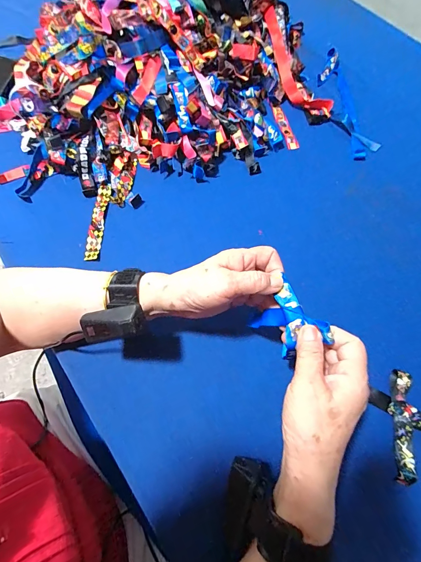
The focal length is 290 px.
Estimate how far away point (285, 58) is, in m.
0.567
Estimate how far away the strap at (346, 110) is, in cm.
57.6
